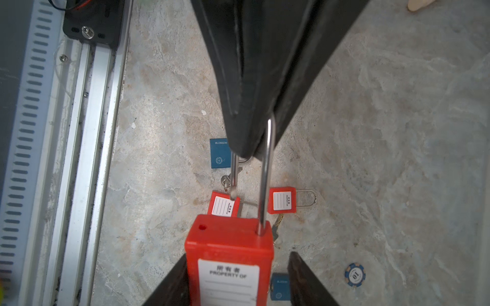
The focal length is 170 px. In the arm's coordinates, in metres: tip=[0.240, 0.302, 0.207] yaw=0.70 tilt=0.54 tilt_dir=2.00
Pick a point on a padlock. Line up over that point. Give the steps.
Padlock: at (228, 244)
Spot straight below the gripper: (234, 263)
Error right in the image ≈ -0.007 m
Error up in the image ≈ 0.019 m
Image right, in the arm's axes = (cos(yaw), sin(yaw)) = (cos(0.70), sin(0.70)) = (0.765, 0.644)
Image up, in the arm's axes = (-sin(yaw), cos(yaw)) = (-0.644, 0.765)
Move = error right × image right + error up × image up = -0.007 × (0.765, 0.644) + 0.019 × (-0.644, 0.765) = (-0.018, 0.010) m
Goal = tip + move = (0.240, 0.302) + (-0.018, 0.010) = (0.222, 0.312) m
Distance to move = √((-0.018)² + 0.010²) = 0.021 m
Lined up to begin with (within 0.02 m)? 0.021 ≥ 0.02, so no
